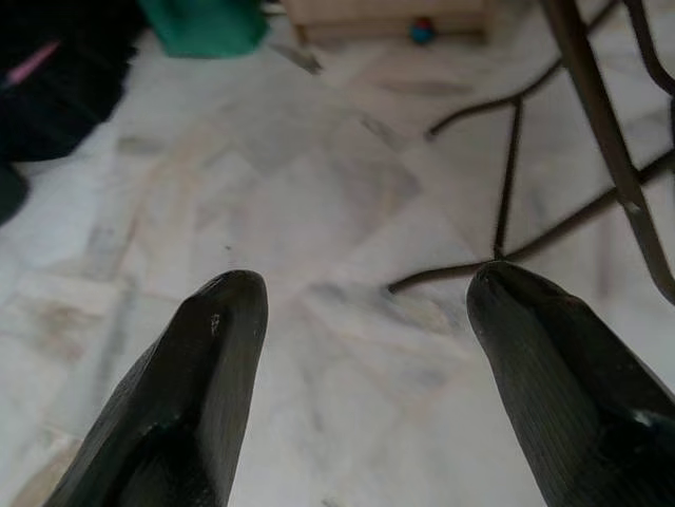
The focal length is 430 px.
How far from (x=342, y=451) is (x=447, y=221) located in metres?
0.467

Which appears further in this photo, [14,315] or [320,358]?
[14,315]

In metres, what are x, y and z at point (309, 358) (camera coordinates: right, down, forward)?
(-0.060, 0.190, 0.792)

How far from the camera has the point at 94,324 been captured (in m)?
0.942

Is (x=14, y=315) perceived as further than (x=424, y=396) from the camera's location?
Yes

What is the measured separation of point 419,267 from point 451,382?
0.222m

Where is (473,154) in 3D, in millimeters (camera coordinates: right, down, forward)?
(278, -213, 916)

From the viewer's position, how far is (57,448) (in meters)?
0.825

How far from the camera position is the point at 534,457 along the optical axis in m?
0.077

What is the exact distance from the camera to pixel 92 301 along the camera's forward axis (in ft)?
3.203

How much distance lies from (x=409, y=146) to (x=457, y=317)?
1.360 feet

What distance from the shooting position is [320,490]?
0.676 metres

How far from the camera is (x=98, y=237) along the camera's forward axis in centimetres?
108.0

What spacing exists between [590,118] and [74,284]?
1082 millimetres

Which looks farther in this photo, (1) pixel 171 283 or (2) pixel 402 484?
(1) pixel 171 283

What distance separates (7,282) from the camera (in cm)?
107.6

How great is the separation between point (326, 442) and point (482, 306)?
0.681 meters

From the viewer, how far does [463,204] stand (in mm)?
867

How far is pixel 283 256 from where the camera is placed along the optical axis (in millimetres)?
909

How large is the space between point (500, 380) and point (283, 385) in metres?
0.735

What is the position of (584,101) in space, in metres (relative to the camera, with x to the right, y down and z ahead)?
(0.227, -0.143, 0.401)
